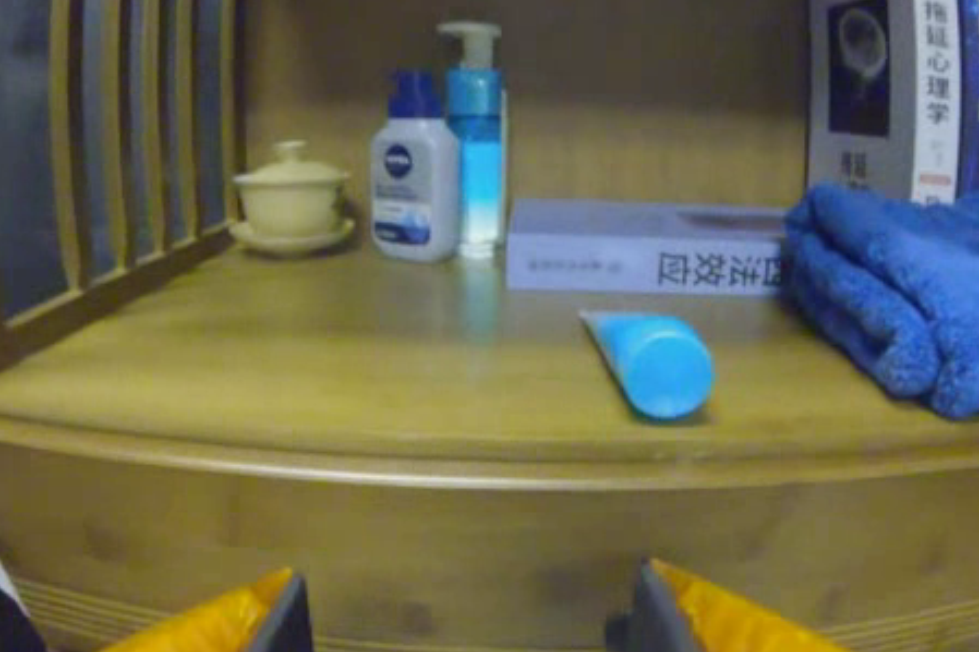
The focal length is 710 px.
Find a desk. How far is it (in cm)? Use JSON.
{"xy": [358, 373], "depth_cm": 27.1}
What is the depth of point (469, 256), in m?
0.48
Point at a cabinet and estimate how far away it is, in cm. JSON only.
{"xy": [554, 548], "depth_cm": 21.6}
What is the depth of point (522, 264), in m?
0.40
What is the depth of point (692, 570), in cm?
21.8
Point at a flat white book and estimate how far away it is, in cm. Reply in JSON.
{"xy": [642, 249], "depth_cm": 39.4}
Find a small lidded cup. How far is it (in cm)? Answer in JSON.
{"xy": [291, 199], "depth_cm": 45.7}
